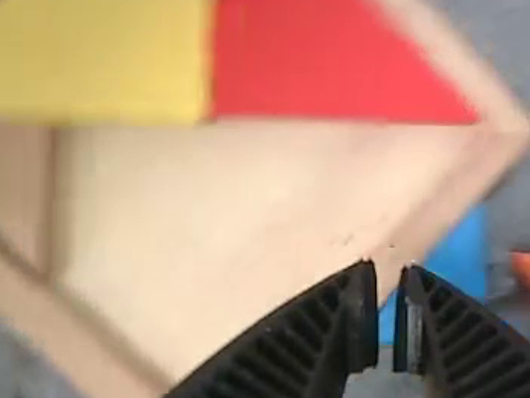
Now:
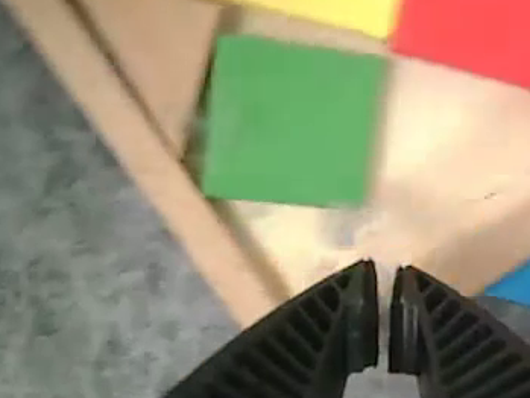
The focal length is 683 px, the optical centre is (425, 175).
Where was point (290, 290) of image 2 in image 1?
[165, 383]
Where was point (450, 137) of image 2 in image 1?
[294, 196]
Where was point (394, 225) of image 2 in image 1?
[258, 293]
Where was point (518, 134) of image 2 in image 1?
[359, 180]
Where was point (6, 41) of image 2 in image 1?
out of view
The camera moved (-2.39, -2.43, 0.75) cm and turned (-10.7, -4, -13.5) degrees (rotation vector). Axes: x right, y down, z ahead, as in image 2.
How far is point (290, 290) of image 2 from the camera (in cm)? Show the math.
Match in image 1: (165, 383)
Lens distortion: small
Corrected for the turn = (165, 383) rotated by (10.7, 4, 13.5) degrees = (200, 191)
Shift in y = 191 - 290 = -99 px
Pixels from centre = 191 - 175 = 16 px
Depth = (focal length * move down - pixels from centre * move ahead) / shift = (683 * (-2.43) - 16 * 0.75) / (-99) = (-1659.69 - 12) / (-99) = -1671.69 / (-99) = 16.9 cm
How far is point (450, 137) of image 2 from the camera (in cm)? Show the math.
Match in image 1: (294, 196)
Lens distortion: small
Corrected for the turn = (294, 196) rotated by (10.7, 4, 13.5) degrees = (355, 43)
Shift in x = 355 - 450 = -95 px
Pixels from centre = 355 - 425 = -70 px
Depth = (focal length * move right - pixels from centre * move ahead) / shift = (683 * (-2.39) - (-70) * 0.75) / (-95) = (-1632.37 - (-52.5)) / (-95) = -1579.87 / (-95) = 16.6 cm
